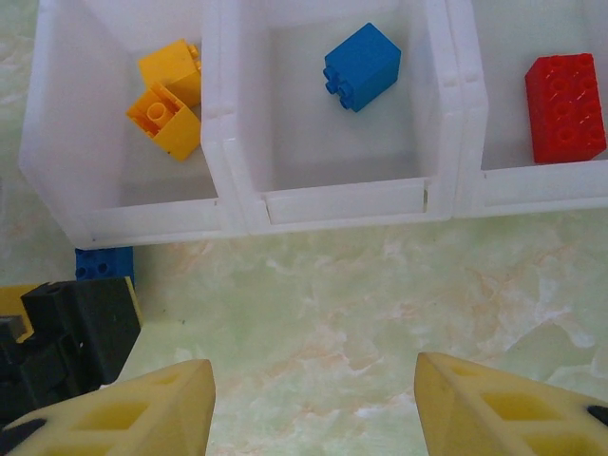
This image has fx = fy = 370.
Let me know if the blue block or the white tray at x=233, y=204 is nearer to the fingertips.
white tray
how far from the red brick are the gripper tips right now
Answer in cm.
22.6
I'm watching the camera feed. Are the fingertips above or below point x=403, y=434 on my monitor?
above
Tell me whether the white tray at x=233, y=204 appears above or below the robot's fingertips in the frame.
above
